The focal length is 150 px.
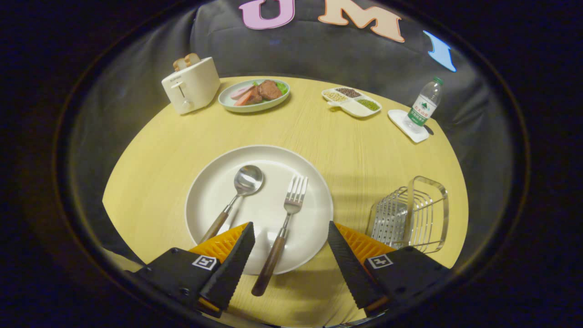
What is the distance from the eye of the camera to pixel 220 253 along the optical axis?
0.261 ft

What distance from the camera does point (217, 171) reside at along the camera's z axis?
0.22m

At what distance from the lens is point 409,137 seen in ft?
1.04

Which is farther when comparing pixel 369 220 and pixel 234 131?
pixel 234 131

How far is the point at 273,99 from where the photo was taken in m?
0.35

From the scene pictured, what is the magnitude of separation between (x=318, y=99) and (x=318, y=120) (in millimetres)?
113

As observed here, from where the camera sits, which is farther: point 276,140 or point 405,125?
point 405,125

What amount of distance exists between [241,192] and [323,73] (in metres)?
0.62

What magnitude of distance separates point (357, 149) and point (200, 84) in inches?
17.78

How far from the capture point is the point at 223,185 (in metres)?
0.22

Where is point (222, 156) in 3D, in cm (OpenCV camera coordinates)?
(-11.6, -2.6, 22.1)

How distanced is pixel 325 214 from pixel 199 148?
297 millimetres

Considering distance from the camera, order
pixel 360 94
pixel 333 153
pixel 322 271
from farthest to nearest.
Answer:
1. pixel 360 94
2. pixel 333 153
3. pixel 322 271

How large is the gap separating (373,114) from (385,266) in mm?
433

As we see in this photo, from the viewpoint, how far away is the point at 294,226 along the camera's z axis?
195 millimetres

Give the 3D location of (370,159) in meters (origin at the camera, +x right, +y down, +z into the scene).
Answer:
(0.153, -0.025, 0.274)

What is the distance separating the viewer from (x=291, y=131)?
0.31m

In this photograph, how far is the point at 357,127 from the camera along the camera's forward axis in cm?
32.3

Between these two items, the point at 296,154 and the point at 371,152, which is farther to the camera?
the point at 371,152

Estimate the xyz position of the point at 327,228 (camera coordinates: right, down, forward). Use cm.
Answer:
(4.2, 8.4, 17.3)

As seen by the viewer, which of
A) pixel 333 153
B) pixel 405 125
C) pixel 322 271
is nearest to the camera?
pixel 322 271

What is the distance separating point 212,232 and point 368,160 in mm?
300

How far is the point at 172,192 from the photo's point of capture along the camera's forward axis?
0.22 meters
